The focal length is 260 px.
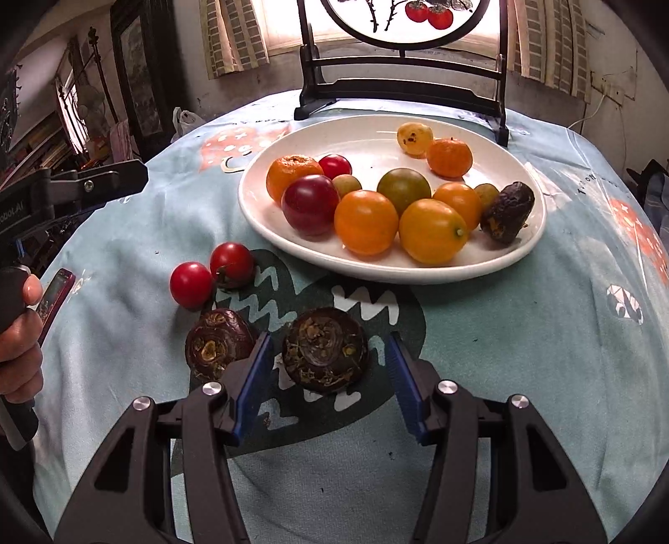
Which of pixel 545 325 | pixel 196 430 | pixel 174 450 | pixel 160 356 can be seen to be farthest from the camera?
pixel 160 356

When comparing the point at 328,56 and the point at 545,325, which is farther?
the point at 328,56

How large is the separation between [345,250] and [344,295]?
0.097 feet

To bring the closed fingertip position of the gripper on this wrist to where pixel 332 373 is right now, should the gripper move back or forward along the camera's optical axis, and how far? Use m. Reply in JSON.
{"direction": "back", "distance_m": 0.023}

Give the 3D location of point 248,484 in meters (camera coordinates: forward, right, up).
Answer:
(0.087, -0.039, -0.101)

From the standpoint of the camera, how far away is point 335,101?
47.9 centimetres

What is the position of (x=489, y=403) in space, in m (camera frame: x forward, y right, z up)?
(0.069, 0.056, -0.046)

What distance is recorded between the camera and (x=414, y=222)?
129 mm

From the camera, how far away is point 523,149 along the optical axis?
265 millimetres

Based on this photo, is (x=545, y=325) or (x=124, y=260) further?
(x=124, y=260)

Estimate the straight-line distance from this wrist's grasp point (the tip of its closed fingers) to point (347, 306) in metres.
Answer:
0.025

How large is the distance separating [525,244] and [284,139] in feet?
0.797

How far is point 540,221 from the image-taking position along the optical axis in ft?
0.416

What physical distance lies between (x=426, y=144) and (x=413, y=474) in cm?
27.8

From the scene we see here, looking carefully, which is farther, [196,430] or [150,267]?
[150,267]

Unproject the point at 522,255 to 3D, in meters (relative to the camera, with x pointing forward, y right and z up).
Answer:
(0.111, 0.104, 0.010)

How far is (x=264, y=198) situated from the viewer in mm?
198

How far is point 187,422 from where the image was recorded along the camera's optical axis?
2.20 inches

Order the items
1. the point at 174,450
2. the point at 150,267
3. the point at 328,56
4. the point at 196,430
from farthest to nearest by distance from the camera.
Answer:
the point at 328,56 > the point at 150,267 > the point at 174,450 > the point at 196,430

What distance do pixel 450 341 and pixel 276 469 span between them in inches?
4.28

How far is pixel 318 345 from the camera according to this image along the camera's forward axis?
4.49 inches

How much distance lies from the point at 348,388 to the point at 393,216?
0.094m

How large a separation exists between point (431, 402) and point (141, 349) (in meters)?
0.179

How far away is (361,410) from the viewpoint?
0.359 feet

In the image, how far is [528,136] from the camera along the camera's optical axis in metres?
0.304

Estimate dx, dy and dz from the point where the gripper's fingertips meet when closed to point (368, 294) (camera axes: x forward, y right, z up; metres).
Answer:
(0.018, 0.020, 0.024)

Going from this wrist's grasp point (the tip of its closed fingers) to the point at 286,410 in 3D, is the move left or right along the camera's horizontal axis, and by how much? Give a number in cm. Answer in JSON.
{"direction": "left", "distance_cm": 2.3}
